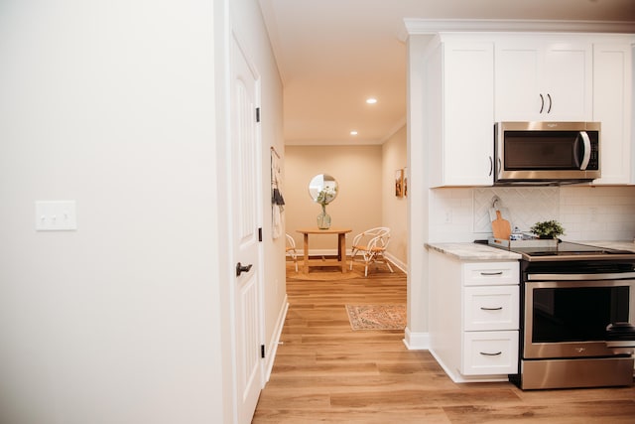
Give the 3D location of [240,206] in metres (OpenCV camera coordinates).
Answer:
(-0.41, -0.03, 1.69)

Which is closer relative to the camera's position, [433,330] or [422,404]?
[422,404]

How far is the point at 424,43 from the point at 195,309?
8.98 ft

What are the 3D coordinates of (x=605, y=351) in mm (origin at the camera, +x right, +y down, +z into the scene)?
(1968, 948, 2186)

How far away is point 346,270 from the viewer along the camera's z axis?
238 inches

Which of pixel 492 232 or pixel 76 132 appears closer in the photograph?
pixel 76 132

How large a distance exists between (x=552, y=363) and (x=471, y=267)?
32.9 inches

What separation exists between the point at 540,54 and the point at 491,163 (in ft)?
2.92

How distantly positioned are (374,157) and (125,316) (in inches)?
274

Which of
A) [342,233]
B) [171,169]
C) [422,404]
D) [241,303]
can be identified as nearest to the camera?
[171,169]

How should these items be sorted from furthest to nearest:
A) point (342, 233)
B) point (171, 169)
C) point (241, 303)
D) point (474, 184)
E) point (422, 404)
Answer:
point (342, 233)
point (474, 184)
point (422, 404)
point (241, 303)
point (171, 169)

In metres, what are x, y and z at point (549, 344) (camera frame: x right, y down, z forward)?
(1.57, 0.89, 2.16)

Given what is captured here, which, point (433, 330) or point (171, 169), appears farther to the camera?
point (433, 330)

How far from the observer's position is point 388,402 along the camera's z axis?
206 centimetres

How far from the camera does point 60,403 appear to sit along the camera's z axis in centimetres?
138

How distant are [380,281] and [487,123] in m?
3.36

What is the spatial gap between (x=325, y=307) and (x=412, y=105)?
2.51m

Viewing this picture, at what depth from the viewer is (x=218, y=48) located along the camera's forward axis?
1.36 m

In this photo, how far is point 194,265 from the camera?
4.31 feet

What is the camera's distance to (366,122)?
19.5ft

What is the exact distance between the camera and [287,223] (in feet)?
25.2

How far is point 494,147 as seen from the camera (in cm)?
241

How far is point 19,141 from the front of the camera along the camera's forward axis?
132 cm
